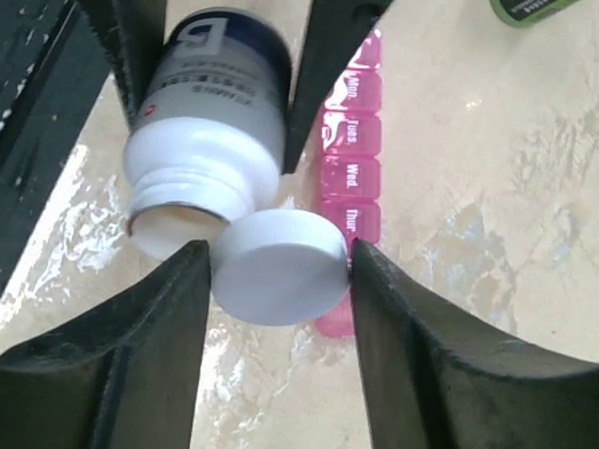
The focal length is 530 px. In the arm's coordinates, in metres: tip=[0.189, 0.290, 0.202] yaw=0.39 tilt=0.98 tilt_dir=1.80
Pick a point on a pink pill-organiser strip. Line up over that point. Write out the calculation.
Pink pill-organiser strip: pixel (353, 167)
Where the gripper would land: (278, 251)
Gap right in the image ≈ 0.087 m
Gap up in the image ≈ 0.046 m
Image right, in the arm's axes = (cos(yaw), sin(yaw)) = (cos(0.39), sin(0.39)) = (0.925, 0.380)
Image up, in the arm's axes = (-sin(yaw), cos(yaw)) = (-0.380, 0.925)
Move = gap right * image right + gap up * image up = 0.087 * (0.925, 0.380) + 0.046 * (-0.380, 0.925) = (0.063, 0.076) m
Target = tip + move = (0.189, 0.290) + (0.063, 0.076) = (0.252, 0.366) m
Distance to move = sqrt(0.063^2 + 0.076^2) = 0.099 m
Lined up to begin with (within 0.02 m)? 0.099 >= 0.02, so no
